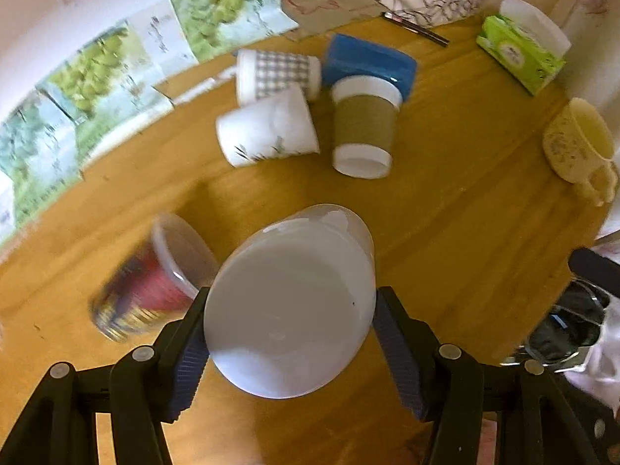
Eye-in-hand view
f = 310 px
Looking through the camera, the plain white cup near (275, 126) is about 25.9cm away.
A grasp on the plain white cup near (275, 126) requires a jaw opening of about 5.4cm.
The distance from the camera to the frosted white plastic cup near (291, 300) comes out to 7.8cm.
